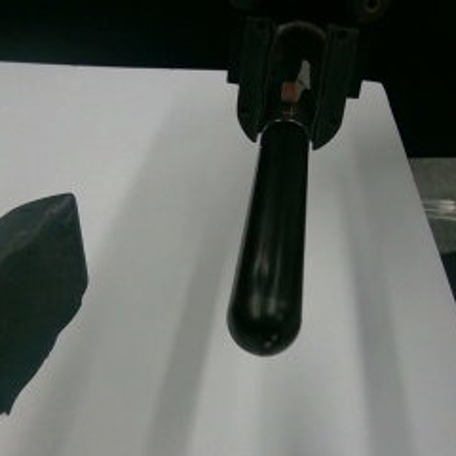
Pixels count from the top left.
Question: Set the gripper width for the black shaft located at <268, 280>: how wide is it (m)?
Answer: 0.015

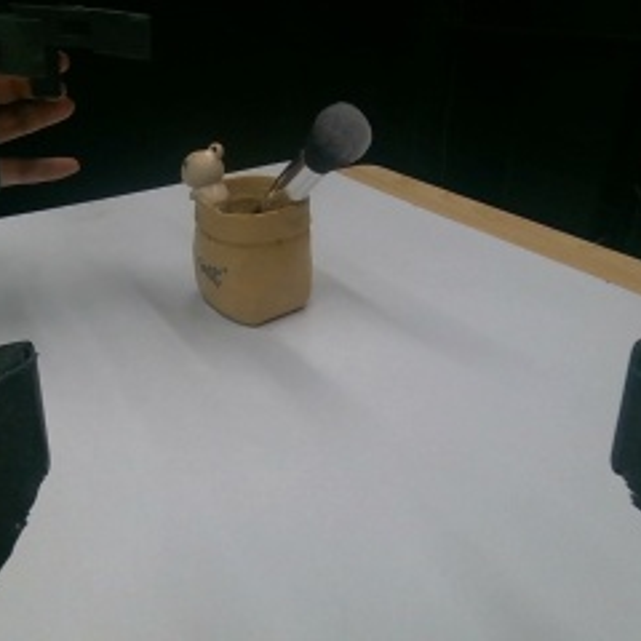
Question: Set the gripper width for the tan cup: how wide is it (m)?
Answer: 0.074

